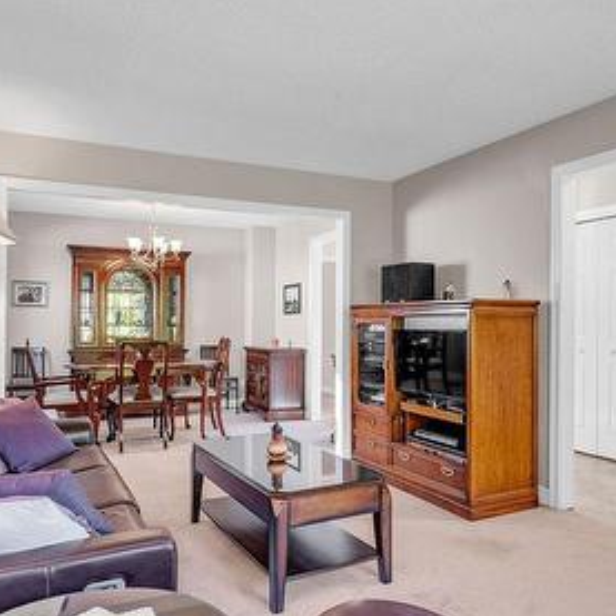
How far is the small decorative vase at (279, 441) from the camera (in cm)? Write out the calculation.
Endpoints: (277, 422), (276, 465)
Physical span ≈ 20.9 cm
Span in the image = √((277 - 276)² + (465 - 422)²) = 43 px
Focal length ≈ 570 px
Distance from the camera = focal length × physical span / span in the image = 570 × 20.9 / 43 = 277.0 cm
